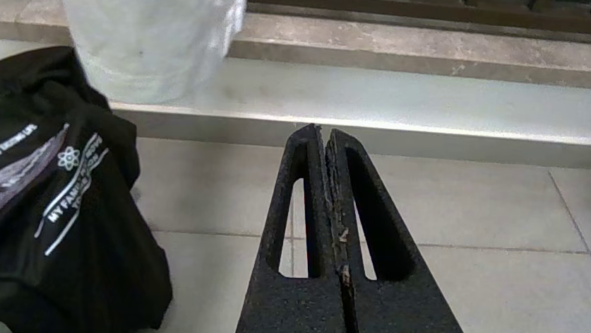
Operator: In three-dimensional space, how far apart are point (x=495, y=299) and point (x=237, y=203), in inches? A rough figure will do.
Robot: 20
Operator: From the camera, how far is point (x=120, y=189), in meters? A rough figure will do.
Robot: 0.52
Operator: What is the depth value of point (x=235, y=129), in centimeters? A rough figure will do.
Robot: 97
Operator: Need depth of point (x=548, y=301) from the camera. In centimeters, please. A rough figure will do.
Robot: 82
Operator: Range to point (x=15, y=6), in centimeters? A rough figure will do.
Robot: 78
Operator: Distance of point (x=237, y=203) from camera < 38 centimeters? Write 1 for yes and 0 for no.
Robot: 0
